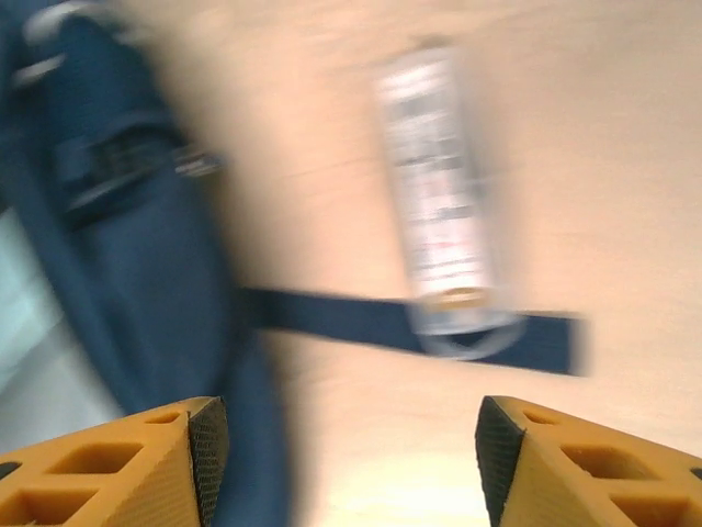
Distance from camera: which is greater, the pale tube at (433, 187) or the dark blue strap at (330, 313)?

The dark blue strap

Measure the straight-line distance from the pale tube at (433, 187) to the dark blue strap at (330, 313). [cm] No need to be exact.

9 centimeters

Along the viewing direction, how far away is the spot at pixel (296, 492)? [cm] No need to be exact.

24 centimeters

Quick one: depth of the spot at pixel (570, 125)? [cm] No need to be exact.

18 centimeters

Find out if the spot at pixel (545, 401) is farther than 40 centimeters from the camera

No

